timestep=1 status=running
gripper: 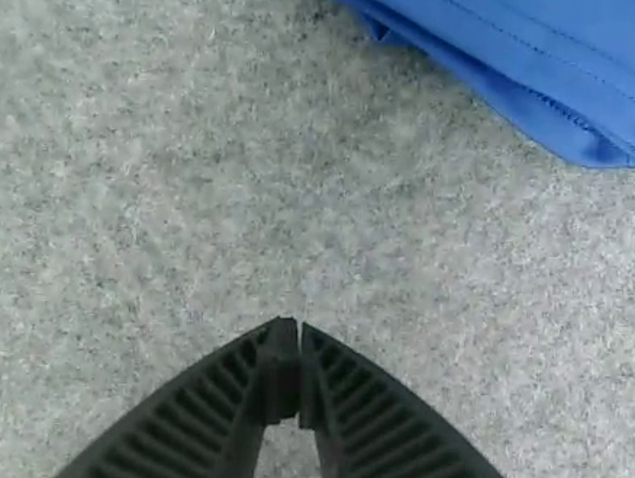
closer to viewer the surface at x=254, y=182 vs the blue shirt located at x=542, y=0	the blue shirt located at x=542, y=0
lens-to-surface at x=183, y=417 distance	10.1 cm
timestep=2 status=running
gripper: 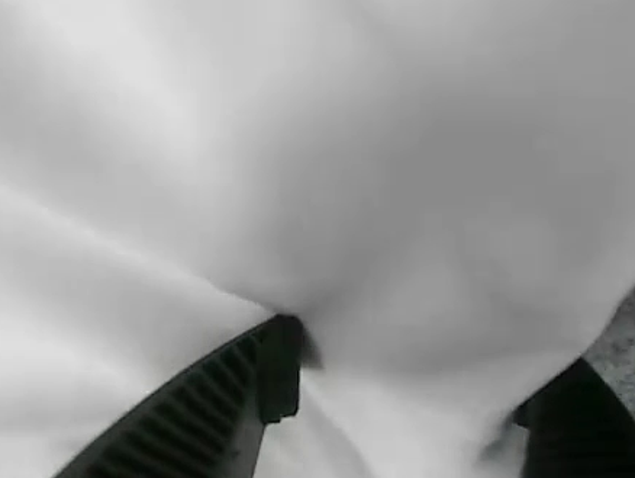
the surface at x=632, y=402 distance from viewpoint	13.8 cm
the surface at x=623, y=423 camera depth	9.6 cm
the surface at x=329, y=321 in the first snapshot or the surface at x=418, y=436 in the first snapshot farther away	the surface at x=329, y=321 in the first snapshot
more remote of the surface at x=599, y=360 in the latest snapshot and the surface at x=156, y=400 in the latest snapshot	the surface at x=599, y=360 in the latest snapshot
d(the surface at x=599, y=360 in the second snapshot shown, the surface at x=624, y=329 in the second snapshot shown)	1.1 cm
